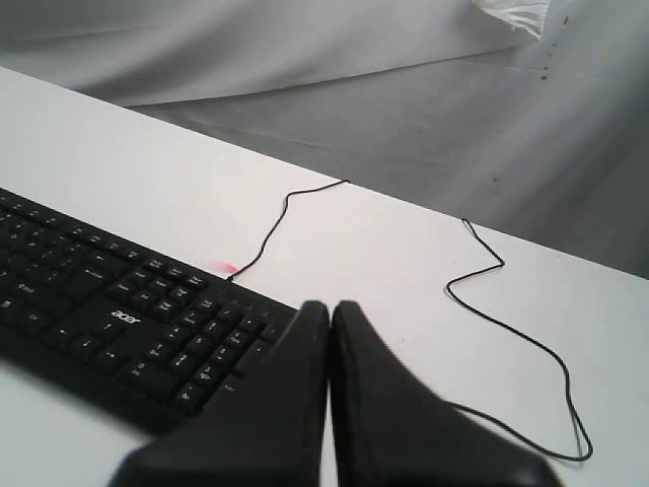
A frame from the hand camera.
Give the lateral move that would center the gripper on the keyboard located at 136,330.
Just about 0.132 m to the left.

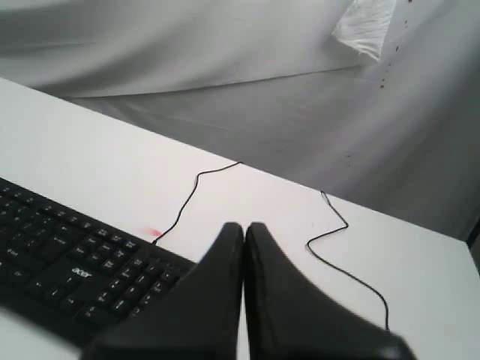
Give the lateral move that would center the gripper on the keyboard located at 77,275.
Just about 0.167 m to the left.

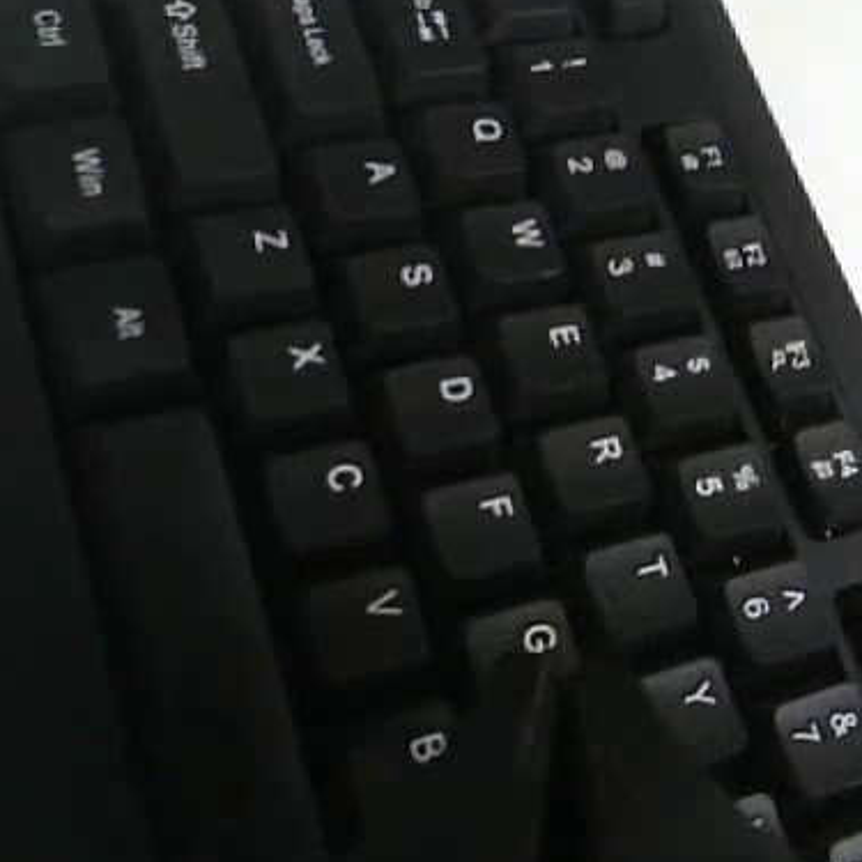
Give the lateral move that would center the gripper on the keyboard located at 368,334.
Just about 0.027 m to the left.

